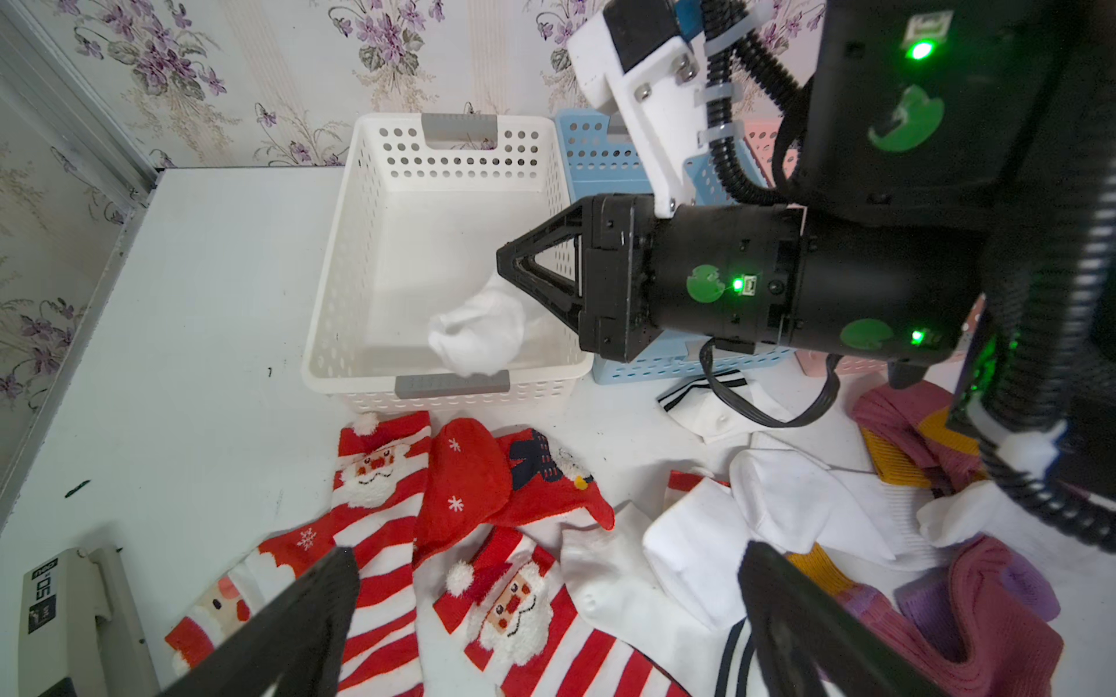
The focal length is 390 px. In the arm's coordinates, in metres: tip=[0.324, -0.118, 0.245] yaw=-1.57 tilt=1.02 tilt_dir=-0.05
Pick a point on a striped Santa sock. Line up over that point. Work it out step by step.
Striped Santa sock: pixel (505, 611)
Going straight down, the gripper lands at: (527, 586)
Gap right in the picture ~ -0.015 m
Gap up in the picture ~ -0.014 m
Picture right, in the arm's axes = (cos(yaw), sin(yaw)) = (cos(-1.57), sin(-1.57)) = (0.001, -1.000)
Picture up, in the arm's axes = (-sin(yaw), cos(yaw)) = (1.000, 0.001)
Move = gap right * picture right + gap up * picture up = -0.015 * (0.001, -1.000) + (-0.014) * (1.000, 0.001) = (-0.014, 0.015) m
Target = tip + move = (0.324, -0.118) + (-0.014, 0.015) = (0.310, -0.103) m
Distance to move = sqrt((-0.014)**2 + 0.015**2) = 0.021 m
Lined up before moving (within 0.02 m)? 0.021 >= 0.02, so no
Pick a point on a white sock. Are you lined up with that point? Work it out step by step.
White sock: pixel (622, 601)
Going straight down, the gripper lands at: (527, 586)
Gap right in the picture ~ 0.069 m
Gap up in the picture ~ -0.009 m
Picture right, in the arm's axes = (cos(yaw), sin(yaw)) = (cos(-1.57), sin(-1.57)) = (0.001, -1.000)
Picture up, in the arm's axes = (-sin(yaw), cos(yaw)) = (1.000, 0.001)
Move = gap right * picture right + gap up * picture up = 0.069 * (0.001, -1.000) + (-0.009) * (1.000, 0.001) = (-0.009, -0.069) m
Target = tip + move = (0.324, -0.118) + (-0.009, -0.069) = (0.315, -0.187) m
Distance to move = sqrt((-0.009)**2 + (-0.069)**2) = 0.070 m
Lined up (within 0.02 m)? 0.070 >= 0.02, so no
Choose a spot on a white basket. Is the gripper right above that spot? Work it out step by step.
White basket: pixel (428, 214)
Going straight down, the gripper lands at: (527, 586)
Gap right in the picture ~ -0.125 m
Gap up in the picture ~ 0.354 m
Picture right, in the arm's axes = (cos(yaw), sin(yaw)) = (cos(-1.57), sin(-1.57)) = (0.001, -1.000)
Picture up, in the arm's axes = (-sin(yaw), cos(yaw)) = (1.000, 0.001)
Move = gap right * picture right + gap up * picture up = -0.125 * (0.001, -1.000) + 0.354 * (1.000, 0.001) = (0.354, 0.125) m
Target = tip + move = (0.324, -0.118) + (0.354, 0.125) = (0.678, 0.007) m
Distance to move = sqrt(0.354**2 + 0.125**2) = 0.375 m
Lined up (within 0.02 m)? 0.375 >= 0.02, so no
